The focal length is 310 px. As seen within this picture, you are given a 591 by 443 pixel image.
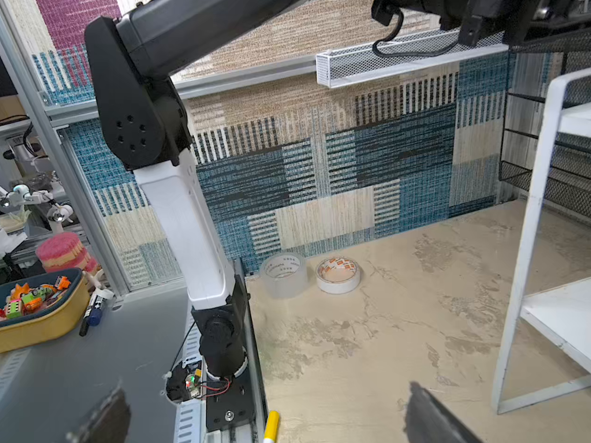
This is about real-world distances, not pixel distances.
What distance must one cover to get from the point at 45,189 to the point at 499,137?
1369mm

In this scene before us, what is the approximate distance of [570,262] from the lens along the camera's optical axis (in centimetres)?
61.8

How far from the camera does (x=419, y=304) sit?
58.1cm

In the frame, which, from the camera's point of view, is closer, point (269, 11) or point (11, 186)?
point (269, 11)

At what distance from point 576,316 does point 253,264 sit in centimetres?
63.0

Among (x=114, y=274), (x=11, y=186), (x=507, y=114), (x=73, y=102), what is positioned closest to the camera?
(x=73, y=102)

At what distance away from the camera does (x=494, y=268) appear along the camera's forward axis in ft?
2.08

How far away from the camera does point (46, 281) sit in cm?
71.5

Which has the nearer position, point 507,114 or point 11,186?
point 507,114

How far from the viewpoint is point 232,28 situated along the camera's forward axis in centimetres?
29.0

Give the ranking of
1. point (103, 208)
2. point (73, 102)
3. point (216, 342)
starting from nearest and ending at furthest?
point (216, 342), point (73, 102), point (103, 208)

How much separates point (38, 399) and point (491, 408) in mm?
695

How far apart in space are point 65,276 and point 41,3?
20.78 inches

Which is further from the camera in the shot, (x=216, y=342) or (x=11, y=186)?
(x=11, y=186)

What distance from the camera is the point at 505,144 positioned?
0.78m

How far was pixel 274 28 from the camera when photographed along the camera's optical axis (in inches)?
24.58

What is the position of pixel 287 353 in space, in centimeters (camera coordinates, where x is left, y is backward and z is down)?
(1.6, -52.3, 20.8)

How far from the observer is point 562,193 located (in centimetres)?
75.0

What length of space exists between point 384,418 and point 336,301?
22.5 cm

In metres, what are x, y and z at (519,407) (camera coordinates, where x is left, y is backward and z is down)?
(-0.272, -0.406, 0.214)

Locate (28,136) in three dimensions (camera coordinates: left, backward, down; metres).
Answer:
(0.678, -0.746, -0.201)

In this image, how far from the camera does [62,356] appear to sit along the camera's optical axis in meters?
0.58

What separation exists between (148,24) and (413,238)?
66.1 centimetres
